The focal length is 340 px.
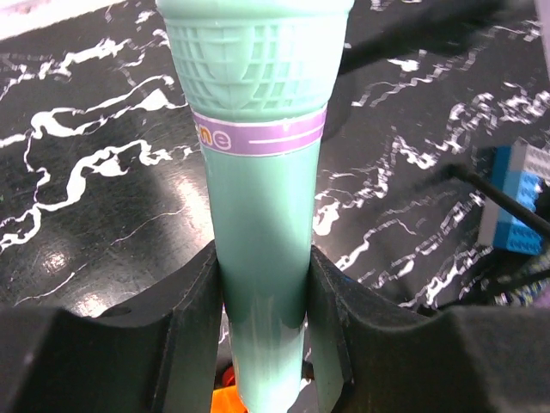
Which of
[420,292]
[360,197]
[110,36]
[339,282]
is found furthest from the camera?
[420,292]

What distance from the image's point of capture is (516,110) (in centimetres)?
44.5

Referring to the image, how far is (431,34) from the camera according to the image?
0.575ft

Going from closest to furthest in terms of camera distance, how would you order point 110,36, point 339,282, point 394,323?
point 394,323, point 339,282, point 110,36

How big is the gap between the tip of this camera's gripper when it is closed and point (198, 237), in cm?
14.9

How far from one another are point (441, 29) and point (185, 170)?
0.20 m

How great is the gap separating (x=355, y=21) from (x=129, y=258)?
0.30 metres

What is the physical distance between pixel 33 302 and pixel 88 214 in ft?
0.24

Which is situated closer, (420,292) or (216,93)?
(216,93)

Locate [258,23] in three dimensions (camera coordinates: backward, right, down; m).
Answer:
(-0.066, -0.002, -0.037)

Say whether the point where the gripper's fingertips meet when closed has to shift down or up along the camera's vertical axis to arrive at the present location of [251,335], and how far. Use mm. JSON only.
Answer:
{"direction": "down", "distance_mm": 30}

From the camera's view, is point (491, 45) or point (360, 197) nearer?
point (360, 197)

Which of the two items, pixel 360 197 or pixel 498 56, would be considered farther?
pixel 498 56

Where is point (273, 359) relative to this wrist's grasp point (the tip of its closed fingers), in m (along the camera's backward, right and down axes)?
(0.015, 0.004, 0.042)

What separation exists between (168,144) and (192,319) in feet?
0.71

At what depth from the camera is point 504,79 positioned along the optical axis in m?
0.43

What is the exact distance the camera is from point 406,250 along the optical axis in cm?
38.5

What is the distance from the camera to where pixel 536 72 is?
45.4 centimetres

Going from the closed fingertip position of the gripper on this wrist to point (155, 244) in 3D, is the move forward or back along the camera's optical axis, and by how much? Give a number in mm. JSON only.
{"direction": "forward", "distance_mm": 123}

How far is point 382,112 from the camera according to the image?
354 millimetres

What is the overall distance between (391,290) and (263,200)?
335mm

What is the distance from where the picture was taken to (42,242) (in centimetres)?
24.0

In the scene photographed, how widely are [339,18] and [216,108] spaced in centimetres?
3.4

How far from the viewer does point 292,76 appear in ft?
0.24

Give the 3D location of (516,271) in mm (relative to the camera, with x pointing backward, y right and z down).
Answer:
(-422, 315, 79)

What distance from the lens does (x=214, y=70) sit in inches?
2.90

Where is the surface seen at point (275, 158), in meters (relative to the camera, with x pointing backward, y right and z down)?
(-0.087, 0.002, -0.013)
